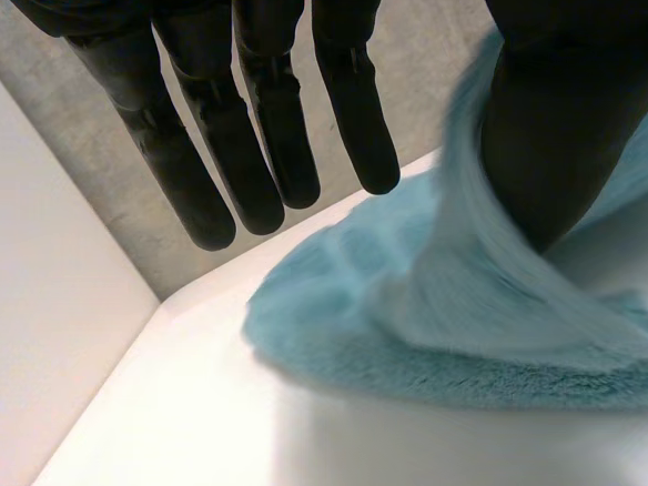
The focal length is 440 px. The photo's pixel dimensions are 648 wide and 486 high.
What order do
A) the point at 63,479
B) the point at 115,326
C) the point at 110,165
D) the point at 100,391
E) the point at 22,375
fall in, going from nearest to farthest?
the point at 63,479, the point at 22,375, the point at 100,391, the point at 115,326, the point at 110,165

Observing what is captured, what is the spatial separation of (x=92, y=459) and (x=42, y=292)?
0.22 meters

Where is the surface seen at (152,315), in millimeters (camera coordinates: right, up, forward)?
(-241, -102, 614)

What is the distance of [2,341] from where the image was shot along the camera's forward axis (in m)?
0.39

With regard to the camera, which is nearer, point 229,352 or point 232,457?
point 232,457

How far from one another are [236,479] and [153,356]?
27.2 centimetres

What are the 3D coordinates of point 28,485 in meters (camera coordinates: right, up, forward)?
(-0.229, -0.188, 0.337)

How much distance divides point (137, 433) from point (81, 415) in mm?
137

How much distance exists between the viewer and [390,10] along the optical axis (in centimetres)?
59.3

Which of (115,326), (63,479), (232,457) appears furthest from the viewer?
(115,326)

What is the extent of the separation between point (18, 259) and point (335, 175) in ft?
1.32

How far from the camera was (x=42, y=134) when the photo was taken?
0.61 meters

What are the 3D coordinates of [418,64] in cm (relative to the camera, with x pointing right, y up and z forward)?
(13.3, 25.0, 61.4)

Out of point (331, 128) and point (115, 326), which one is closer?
point (115, 326)

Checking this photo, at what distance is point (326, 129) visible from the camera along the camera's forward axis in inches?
24.78

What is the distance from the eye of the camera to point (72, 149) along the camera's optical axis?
61.7 centimetres

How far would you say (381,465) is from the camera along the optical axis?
180 mm

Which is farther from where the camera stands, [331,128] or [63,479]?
[331,128]

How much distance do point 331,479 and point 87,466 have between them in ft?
0.74

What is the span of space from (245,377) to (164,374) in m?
0.12

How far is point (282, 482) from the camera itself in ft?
0.66

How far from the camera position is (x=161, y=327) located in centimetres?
53.5

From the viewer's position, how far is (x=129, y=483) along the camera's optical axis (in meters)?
0.26
